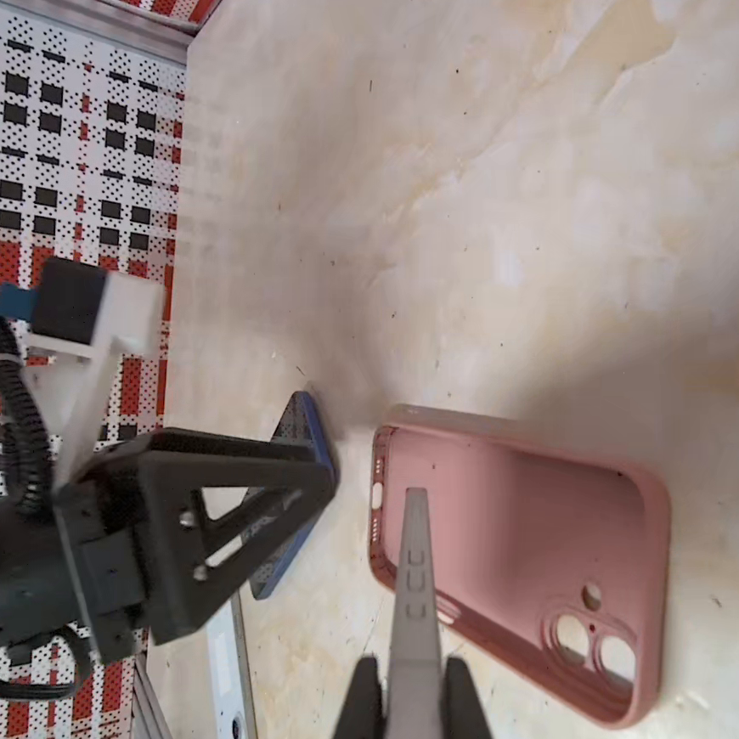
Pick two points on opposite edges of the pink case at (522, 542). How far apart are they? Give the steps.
Actual size ≈ 7.8 cm
Edges: (487, 650), (554, 449)
Size in the image = √((554 − 487)² + (650 − 449)²) = 212 px
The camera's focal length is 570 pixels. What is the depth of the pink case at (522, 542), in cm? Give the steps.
Depth = focal length × actual size ÷ size in the image = 570 × 7.8 ÷ 212 = 21.0 cm
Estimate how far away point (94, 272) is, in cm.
23.1
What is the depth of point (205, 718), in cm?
50.9
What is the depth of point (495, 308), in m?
0.231
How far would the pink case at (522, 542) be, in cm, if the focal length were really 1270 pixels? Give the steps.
Depth = focal length × actual size ÷ size in the image = 1270 × 7.8 ÷ 212 = 46.7 cm
